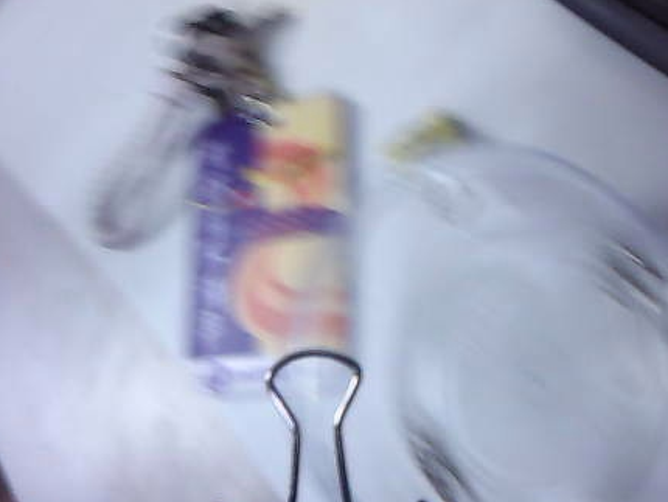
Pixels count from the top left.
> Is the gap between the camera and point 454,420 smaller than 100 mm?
No
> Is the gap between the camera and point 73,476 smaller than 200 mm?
No
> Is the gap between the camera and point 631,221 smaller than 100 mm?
No
